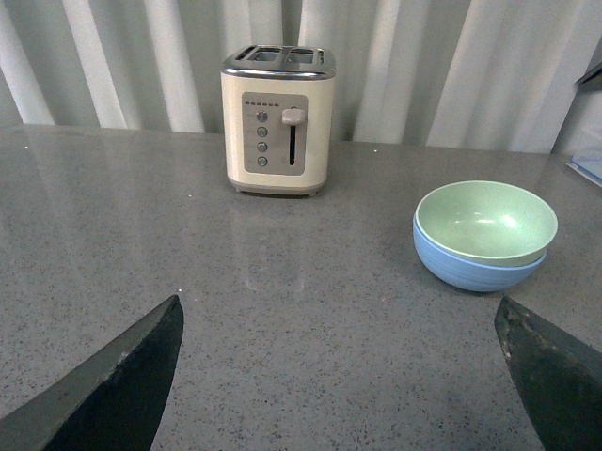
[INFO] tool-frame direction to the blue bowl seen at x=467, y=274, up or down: down
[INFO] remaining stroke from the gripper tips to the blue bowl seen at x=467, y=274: 21.8cm
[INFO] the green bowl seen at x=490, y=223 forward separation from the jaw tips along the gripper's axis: 31.5cm
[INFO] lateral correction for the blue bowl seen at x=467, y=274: right
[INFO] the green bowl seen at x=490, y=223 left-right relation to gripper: right
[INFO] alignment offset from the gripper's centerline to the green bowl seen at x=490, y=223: 22.0cm to the right; 14.6cm down
